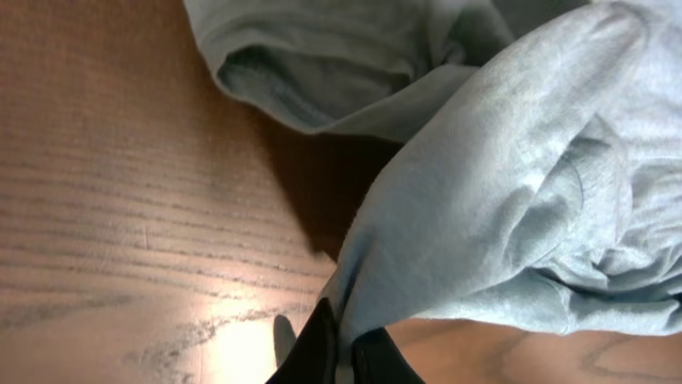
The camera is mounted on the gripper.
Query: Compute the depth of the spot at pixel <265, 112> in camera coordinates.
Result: Measured from the camera, the spot at pixel <265, 112> is 6.2 inches away.
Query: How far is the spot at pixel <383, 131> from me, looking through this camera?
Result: The spot at pixel <383, 131> has a depth from the camera of 6.7 inches.
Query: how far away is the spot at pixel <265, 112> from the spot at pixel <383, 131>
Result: The vector from the spot at pixel <383, 131> to the spot at pixel <265, 112> has a length of 2.2 inches.
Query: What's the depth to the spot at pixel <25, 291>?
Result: The camera is separated from the spot at pixel <25, 291> by 5.6 inches.
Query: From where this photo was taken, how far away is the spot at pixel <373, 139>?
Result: From the viewpoint of this photo, the spot at pixel <373, 139> is 6.9 inches away.
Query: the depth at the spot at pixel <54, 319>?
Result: The spot at pixel <54, 319> lies at roughly 5.9 inches from the camera.
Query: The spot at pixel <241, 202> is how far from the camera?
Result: The spot at pixel <241, 202> lies at roughly 6.4 inches from the camera.
